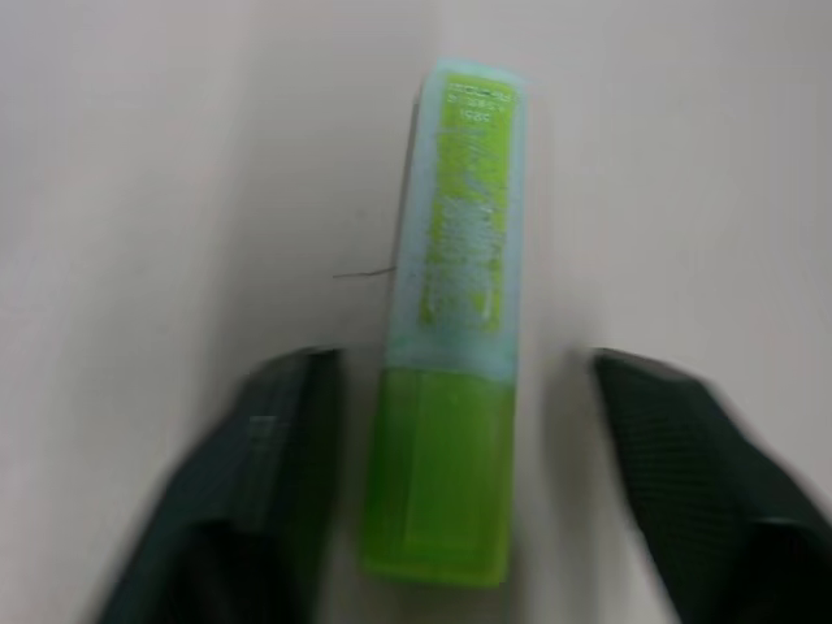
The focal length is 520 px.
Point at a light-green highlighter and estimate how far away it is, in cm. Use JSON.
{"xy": [455, 391], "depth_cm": 8.4}
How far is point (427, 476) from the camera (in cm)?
7.9
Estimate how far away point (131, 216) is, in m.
0.103
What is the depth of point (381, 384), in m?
0.088
